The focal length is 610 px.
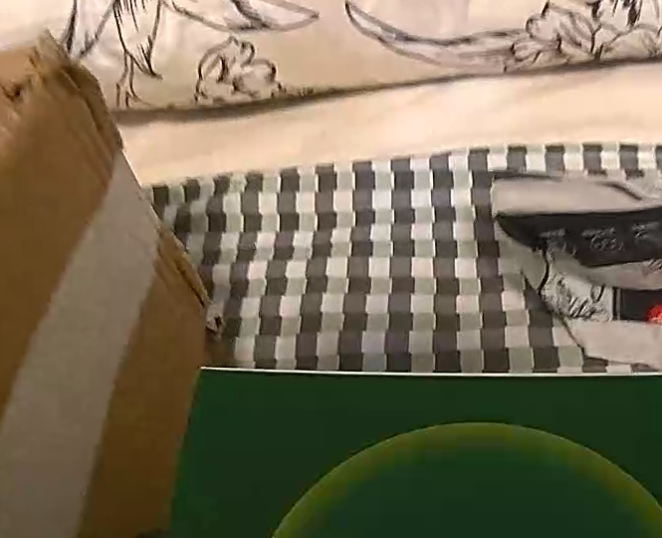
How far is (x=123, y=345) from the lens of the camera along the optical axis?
158 mm

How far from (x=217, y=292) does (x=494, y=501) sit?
222 mm

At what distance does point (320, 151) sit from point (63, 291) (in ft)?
0.715

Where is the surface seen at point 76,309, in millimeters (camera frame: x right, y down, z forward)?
(-62, 9, 139)

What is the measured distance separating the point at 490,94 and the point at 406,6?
0.239ft

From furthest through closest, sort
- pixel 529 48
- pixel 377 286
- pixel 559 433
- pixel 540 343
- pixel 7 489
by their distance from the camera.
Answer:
1. pixel 529 48
2. pixel 377 286
3. pixel 540 343
4. pixel 7 489
5. pixel 559 433

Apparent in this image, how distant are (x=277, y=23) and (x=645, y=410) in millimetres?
297

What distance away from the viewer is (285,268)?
0.278 meters

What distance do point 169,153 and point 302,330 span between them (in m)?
0.174

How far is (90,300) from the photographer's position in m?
0.146

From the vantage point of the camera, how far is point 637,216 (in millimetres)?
161

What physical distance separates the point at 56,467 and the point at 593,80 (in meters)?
0.337

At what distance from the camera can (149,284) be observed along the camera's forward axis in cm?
17.7

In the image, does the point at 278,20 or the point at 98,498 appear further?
the point at 278,20

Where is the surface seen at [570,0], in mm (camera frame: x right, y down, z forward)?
(122, -148, 291)

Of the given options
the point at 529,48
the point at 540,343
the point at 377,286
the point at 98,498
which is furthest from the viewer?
the point at 529,48

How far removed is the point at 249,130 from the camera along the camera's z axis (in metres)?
0.367

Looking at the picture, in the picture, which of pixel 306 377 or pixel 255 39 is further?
pixel 255 39

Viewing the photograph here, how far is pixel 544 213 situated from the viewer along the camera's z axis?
184 millimetres

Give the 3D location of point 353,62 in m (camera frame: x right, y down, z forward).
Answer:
(0.009, -0.115, 0.330)

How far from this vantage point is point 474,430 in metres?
0.077

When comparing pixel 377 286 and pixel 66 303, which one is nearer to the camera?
pixel 66 303

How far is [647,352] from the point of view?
19.9 cm
